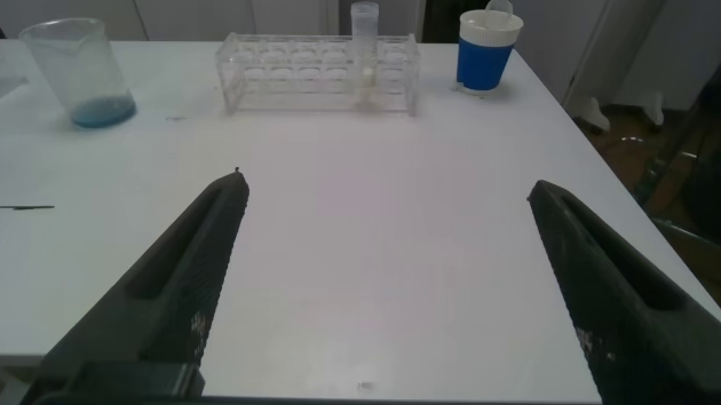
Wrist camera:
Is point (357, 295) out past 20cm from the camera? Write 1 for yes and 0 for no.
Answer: 1
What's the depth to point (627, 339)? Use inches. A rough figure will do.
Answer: 3in
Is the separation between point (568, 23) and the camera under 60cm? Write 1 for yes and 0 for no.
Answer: 0
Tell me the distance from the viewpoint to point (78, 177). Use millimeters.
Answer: 376mm
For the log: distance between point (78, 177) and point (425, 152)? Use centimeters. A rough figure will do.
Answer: 36cm
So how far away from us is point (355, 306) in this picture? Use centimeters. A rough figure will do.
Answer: 27cm
